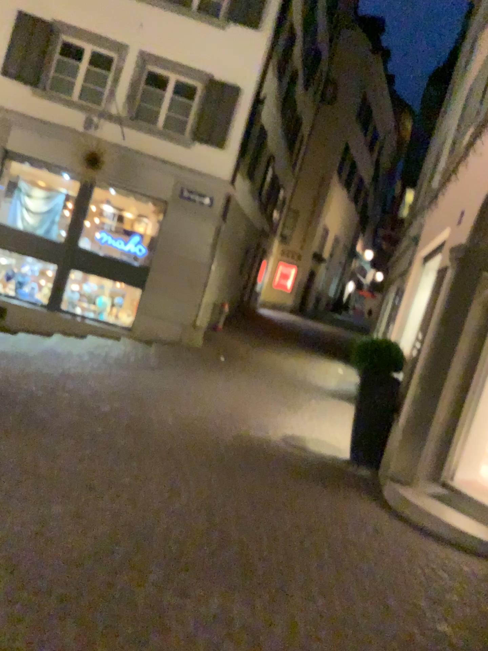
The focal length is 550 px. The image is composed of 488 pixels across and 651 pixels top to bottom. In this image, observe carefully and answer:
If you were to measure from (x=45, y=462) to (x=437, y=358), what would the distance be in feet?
11.2

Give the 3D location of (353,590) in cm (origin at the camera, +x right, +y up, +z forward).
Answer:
(59, -145, 291)

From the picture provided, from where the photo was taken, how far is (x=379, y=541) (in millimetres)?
3801

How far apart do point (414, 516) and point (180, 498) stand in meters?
2.05

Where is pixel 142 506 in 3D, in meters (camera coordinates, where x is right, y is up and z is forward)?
(-0.63, -1.17, 3.39)

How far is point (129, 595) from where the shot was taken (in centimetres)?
234

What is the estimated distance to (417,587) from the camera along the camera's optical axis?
3158 mm

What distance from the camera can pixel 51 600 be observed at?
84.5 inches

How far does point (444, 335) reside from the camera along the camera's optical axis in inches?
193

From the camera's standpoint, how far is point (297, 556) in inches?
126

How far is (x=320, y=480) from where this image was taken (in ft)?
16.3

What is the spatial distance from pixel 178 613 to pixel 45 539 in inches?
31.1

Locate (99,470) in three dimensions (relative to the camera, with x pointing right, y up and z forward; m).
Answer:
(-1.02, -1.07, 3.85)

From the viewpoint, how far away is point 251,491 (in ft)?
13.9

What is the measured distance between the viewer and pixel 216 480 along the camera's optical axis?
14.0ft
